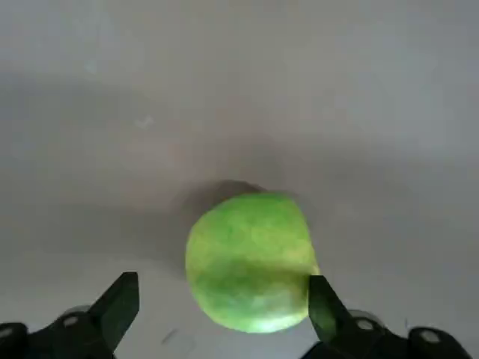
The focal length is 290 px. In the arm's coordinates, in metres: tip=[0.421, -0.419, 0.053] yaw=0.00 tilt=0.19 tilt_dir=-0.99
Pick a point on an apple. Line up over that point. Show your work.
Apple: pixel (251, 260)
Going straight down, the gripper lands at: (225, 277)
Error right in the picture ~ 0.013 m
Error up in the picture ~ 0.019 m
Picture right, in the arm's axes = (cos(yaw), sin(yaw)) = (cos(0.00), sin(0.00)) = (1.000, 0.000)
Picture up, in the arm's axes = (-sin(yaw), cos(yaw)) = (0.000, 1.000)
Move = error right * picture right + error up * picture up = 0.013 * (1.000, 0.000) + 0.019 * (0.000, 1.000) = (0.013, 0.019) m
Target = tip + move = (0.421, -0.419) + (0.013, 0.019) = (0.434, -0.400) m
Length of the move = sqrt(0.013**2 + 0.019**2) = 0.023 m
Lined up already (within 0.02 m)? 0.023 >= 0.02, so no
